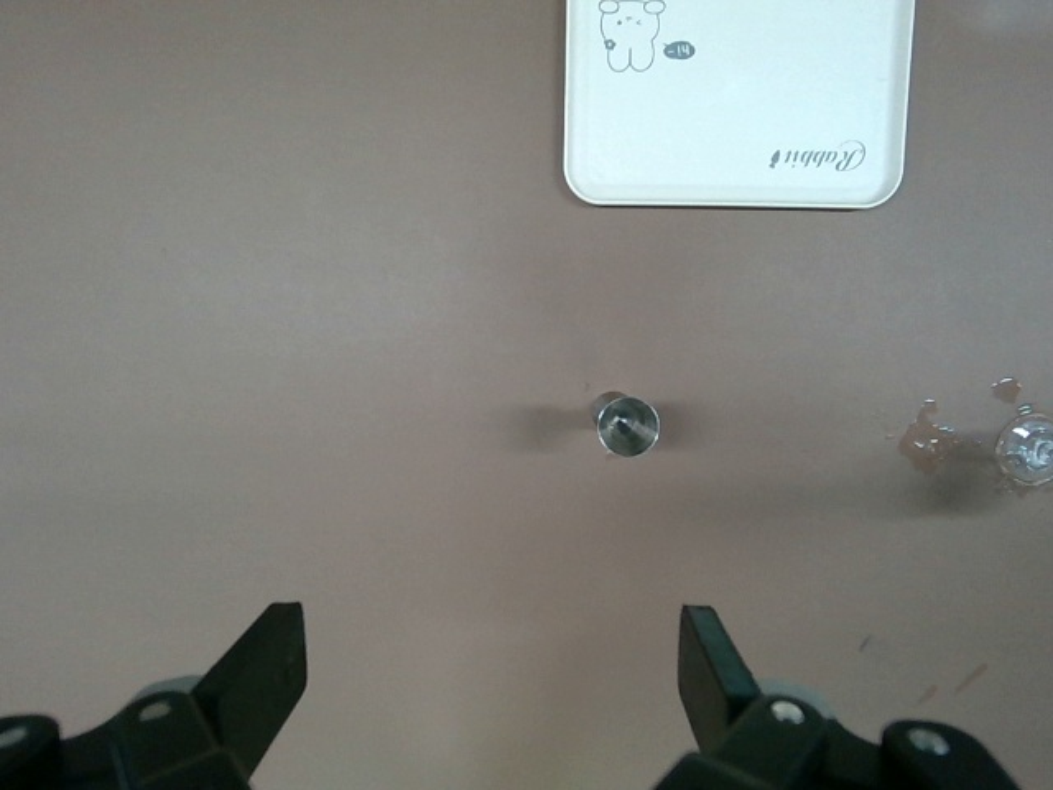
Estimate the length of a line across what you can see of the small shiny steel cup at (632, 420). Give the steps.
True span ~ 4.8 cm
Opposite edges: (597, 432), (655, 413)
Span in pixels = sqrt((655 - 597)**2 + (432 - 413)**2) = 61 px
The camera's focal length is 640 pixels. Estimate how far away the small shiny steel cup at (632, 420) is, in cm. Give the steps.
Distance = focal length * true span / span in pixels = 640 * 4.8 / 61 = 50.4 cm
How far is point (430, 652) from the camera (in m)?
0.64
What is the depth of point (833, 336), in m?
0.60
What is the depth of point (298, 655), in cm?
15.1
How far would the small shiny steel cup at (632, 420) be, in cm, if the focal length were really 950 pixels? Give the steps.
Distance = focal length * true span / span in pixels = 950 * 4.8 / 61 = 74.8 cm
